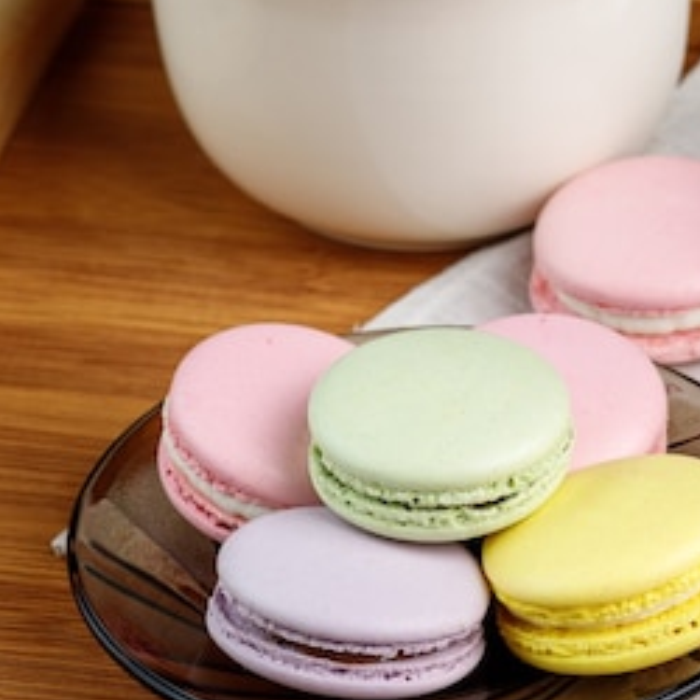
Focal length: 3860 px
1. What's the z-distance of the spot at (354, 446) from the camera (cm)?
67.1 centimetres, roughly.
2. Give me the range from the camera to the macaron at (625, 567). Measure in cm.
It's 66.4 centimetres away.
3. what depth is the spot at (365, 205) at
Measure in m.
0.800 metres or so.
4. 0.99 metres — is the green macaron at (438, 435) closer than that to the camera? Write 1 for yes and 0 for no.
1
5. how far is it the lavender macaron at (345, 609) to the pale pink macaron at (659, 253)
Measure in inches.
Roughly 5.7 inches.
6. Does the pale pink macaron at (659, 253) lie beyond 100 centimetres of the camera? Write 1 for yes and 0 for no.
0
